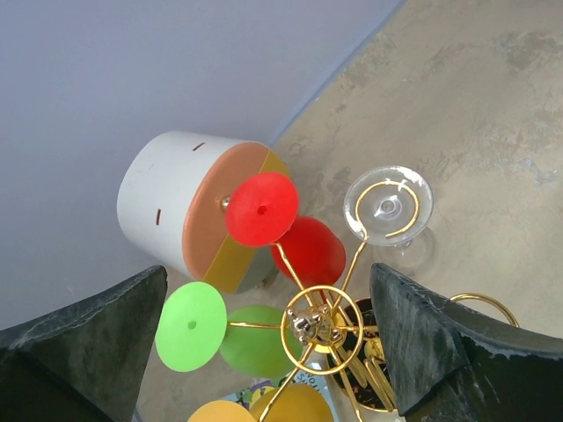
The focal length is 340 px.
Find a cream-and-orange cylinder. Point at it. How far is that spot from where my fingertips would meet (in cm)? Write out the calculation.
Where the fingertips would meet: at (267, 271), depth ≈ 14.8 cm
Cream-and-orange cylinder: at (177, 184), depth ≈ 45.7 cm
Forward = object depth - fingertip depth = 45.7 - 14.8 = 30.9 cm
Right of the fingertips ≈ -13.7 cm
Down from the fingertips ≈ -6.5 cm
Straight-line distance = √(forward² + right² + down²) = √(30.9² + (-13.7)² + (-6.5)²) = 34.4 cm
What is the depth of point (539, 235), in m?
0.48
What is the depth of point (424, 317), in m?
0.09
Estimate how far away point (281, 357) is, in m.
0.38
